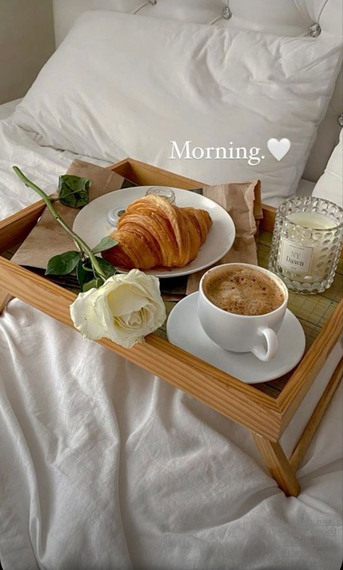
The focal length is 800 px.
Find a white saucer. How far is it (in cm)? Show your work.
Pixel: (122, 198)
Opposite edges: (79, 212), (233, 238)
Size in pixels = sqrt((233 - 79)**2 + (238 - 212)**2) = 156 px
Physical size ~ 22.2 cm
Depth = focal length * physical size / size in pixels = 800 * 22.2 / 156 = 113.8 cm
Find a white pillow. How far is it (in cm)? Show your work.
Pixel: (185, 96)
Opposite edges: (32, 86), (326, 105)
Size in pixels = sqrt((326 - 32)**2 + (105 - 86)**2) = 295 px
Physical size ~ 52.0 cm
Depth = focal length * physical size / size in pixels = 800 * 52.0 / 295 = 141.0 cm
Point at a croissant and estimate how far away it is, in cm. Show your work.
Pixel: (157, 234)
Opposite edges: (101, 253), (211, 222)
Size in pixels = sqrt((211 - 101)**2 + (253 - 222)**2) = 114 px
Physical size ~ 14.8 cm
Depth = focal length * physical size / size in pixels = 800 * 14.8 / 114 = 103.9 cm
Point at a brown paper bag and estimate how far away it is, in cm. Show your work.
Pixel: (109, 182)
Opposite edges: (29, 233), (262, 216)
Size in pixels = sqrt((262 - 29)**2 + (233 - 216)**2) = 234 px
Physical size ~ 33.0 cm
Depth = focal length * physical size / size in pixels = 800 * 33.0 / 234 = 112.8 cm
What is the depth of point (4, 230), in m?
1.09
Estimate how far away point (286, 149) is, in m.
1.36
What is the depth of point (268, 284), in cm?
95.0
